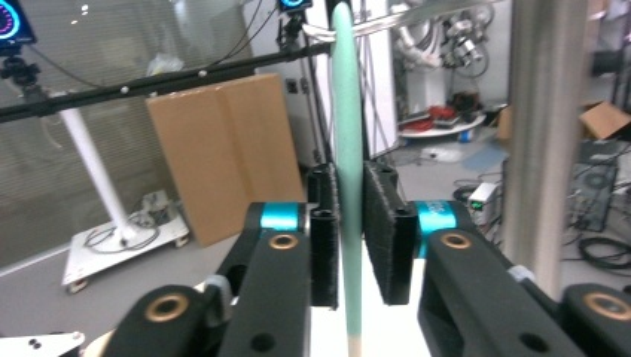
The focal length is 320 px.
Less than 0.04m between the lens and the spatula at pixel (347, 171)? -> no
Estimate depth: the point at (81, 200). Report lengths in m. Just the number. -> 2.11
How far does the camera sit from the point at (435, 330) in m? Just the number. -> 0.07
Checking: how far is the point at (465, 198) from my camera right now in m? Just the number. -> 1.94
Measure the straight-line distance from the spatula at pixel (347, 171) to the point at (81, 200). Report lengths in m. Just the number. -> 2.54
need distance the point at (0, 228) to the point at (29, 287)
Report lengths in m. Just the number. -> 0.43
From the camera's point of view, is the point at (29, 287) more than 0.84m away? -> yes
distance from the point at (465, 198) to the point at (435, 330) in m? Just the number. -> 2.07
